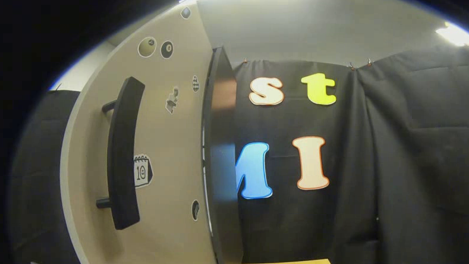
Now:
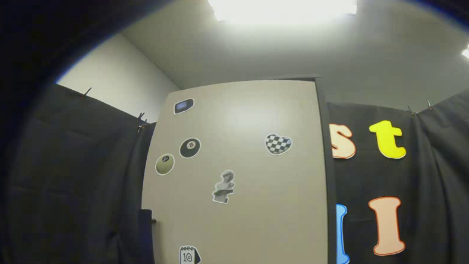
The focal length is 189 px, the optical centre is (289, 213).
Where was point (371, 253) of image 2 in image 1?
[294, 187]
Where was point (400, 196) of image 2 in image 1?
[325, 136]
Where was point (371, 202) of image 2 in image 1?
[294, 141]
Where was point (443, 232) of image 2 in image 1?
[369, 171]
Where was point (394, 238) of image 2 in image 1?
[317, 173]
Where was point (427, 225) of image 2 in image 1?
[352, 164]
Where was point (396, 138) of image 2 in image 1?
[328, 88]
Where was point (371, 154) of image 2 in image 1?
[299, 101]
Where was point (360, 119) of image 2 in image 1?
[294, 72]
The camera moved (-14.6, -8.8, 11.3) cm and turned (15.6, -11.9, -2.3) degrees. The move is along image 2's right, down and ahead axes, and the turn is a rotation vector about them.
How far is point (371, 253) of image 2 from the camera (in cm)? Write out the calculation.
In image 1: (294, 187)
Lens distortion: too large to triangulate
Depth ≈ 77.0 cm
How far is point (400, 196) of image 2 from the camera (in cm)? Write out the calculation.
In image 1: (325, 136)
Lens distortion: too large to triangulate
Depth ≈ 79.3 cm
